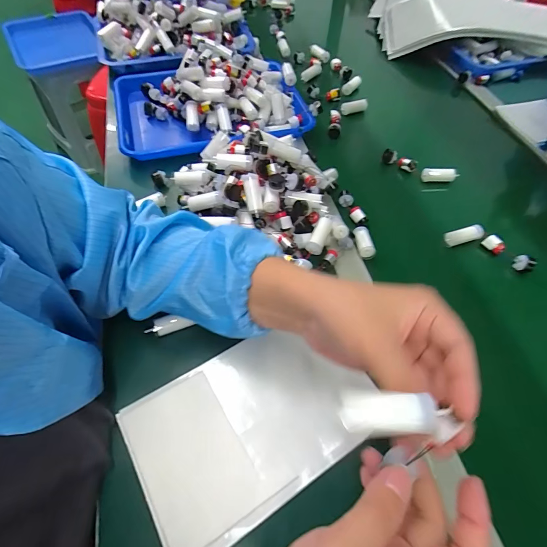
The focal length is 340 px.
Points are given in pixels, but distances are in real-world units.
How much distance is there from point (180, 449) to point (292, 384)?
0.12 metres

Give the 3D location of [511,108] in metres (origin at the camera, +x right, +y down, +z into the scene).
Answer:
(0.493, -0.343, 0.698)

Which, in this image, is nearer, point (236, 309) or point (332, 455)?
point (236, 309)

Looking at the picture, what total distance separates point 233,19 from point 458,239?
719 mm

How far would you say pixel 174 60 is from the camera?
0.70m

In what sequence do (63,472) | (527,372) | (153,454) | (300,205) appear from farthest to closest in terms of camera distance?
(527,372) > (300,205) > (153,454) > (63,472)

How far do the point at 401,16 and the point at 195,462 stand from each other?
105.3 centimetres

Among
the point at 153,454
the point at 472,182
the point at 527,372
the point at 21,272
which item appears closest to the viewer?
the point at 21,272

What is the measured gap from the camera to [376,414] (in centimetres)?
17.7

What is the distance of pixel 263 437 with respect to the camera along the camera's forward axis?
0.33 m

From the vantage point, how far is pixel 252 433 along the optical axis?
1.092ft

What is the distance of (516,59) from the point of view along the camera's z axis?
77.2 cm

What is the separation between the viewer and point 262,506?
0.976 ft

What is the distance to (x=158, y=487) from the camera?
0.30 m

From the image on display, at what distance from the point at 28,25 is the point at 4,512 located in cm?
231.9

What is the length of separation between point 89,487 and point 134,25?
0.86 metres

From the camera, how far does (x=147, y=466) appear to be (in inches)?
12.24

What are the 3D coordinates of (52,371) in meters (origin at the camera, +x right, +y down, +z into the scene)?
(-0.160, 0.071, 0.244)

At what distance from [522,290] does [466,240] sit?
35.1cm

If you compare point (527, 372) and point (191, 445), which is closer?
point (191, 445)

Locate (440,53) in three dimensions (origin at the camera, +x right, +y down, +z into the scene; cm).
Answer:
(39.8, -52.4, 80.2)

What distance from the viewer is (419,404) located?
0.582 ft

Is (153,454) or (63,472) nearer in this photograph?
(63,472)
